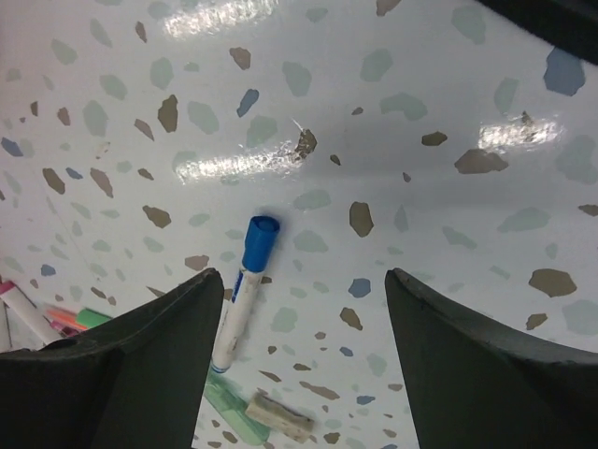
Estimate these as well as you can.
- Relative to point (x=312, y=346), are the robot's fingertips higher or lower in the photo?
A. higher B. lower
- A. higher
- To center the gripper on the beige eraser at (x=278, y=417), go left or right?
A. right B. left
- B. left
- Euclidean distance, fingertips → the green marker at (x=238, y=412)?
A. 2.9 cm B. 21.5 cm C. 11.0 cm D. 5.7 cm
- B. 21.5 cm
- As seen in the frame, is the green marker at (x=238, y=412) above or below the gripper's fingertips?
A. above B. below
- B. below
